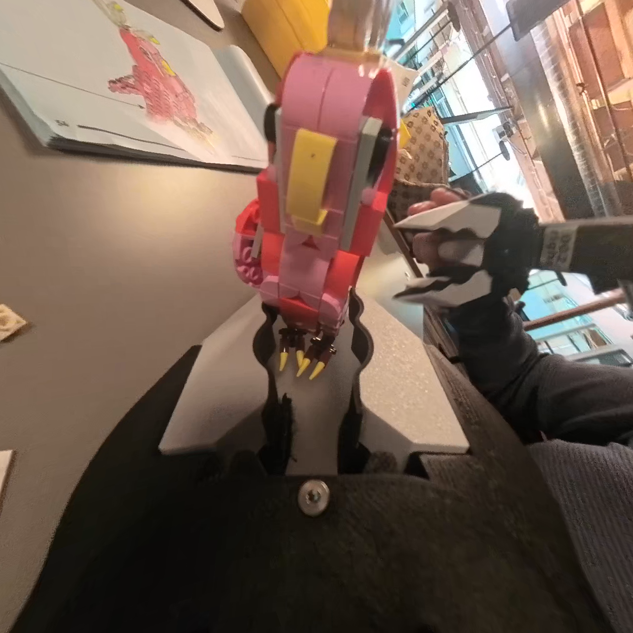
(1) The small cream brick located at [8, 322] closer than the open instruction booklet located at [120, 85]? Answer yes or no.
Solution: Yes.
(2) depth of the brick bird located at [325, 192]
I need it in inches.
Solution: 2.9 in.
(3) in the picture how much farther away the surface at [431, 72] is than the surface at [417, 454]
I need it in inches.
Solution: 189.2 in.
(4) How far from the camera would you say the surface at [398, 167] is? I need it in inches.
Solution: 23.5 in.
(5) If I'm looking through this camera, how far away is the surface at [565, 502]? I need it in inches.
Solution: 8.7 in.
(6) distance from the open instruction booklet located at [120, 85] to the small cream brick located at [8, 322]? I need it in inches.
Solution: 6.0 in.
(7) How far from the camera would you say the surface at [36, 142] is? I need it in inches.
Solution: 4.3 in.
